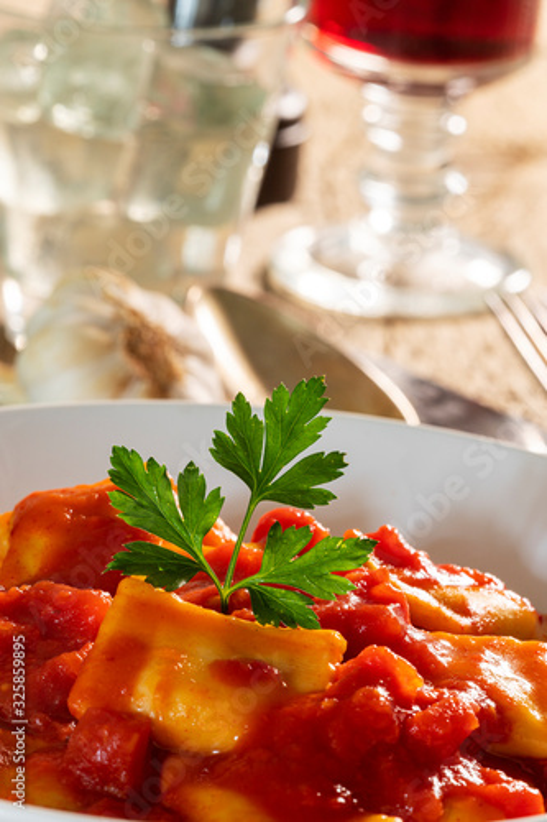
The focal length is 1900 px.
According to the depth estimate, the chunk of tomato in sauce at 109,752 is 27.6 cm from the camera.
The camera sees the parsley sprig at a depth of 30.6 cm.
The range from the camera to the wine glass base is 54.8 cm.
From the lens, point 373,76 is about 50.9 cm away.
